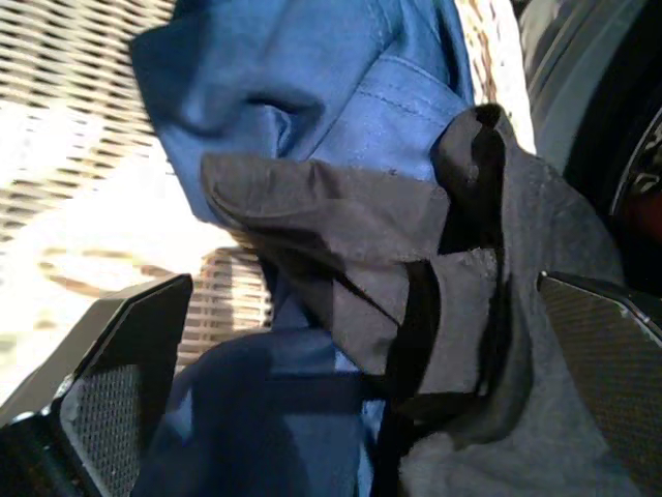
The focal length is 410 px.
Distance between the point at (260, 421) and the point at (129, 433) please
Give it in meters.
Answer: 0.060 meters
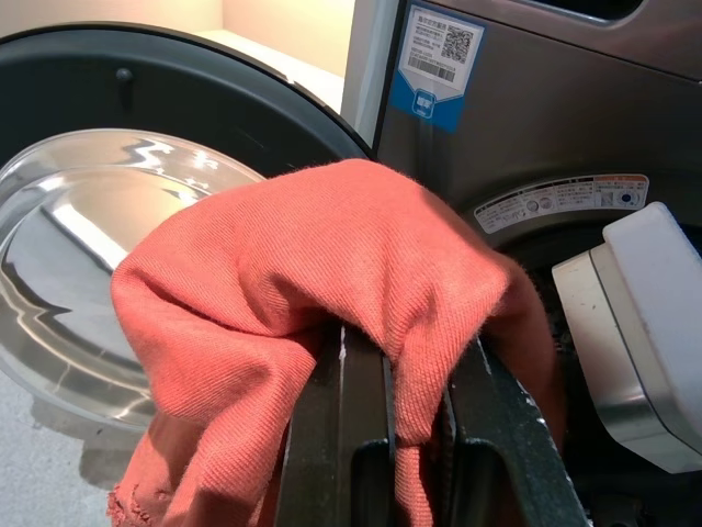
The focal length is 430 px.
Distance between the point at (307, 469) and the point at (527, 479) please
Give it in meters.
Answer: 0.033 meters
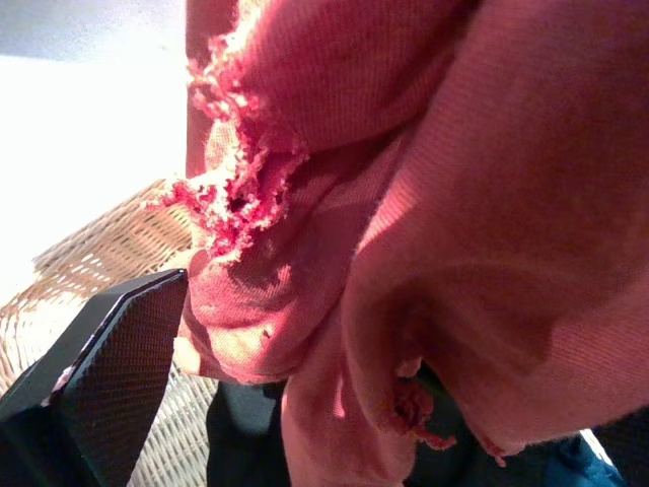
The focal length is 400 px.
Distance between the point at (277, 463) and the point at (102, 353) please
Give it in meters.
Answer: 0.187 meters
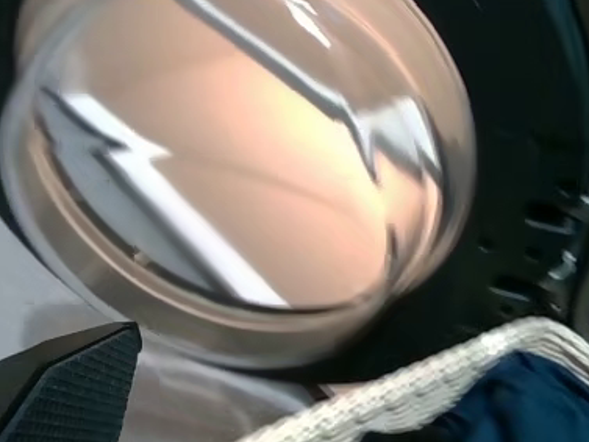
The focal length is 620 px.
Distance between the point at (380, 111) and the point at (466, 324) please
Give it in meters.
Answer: 0.194 meters
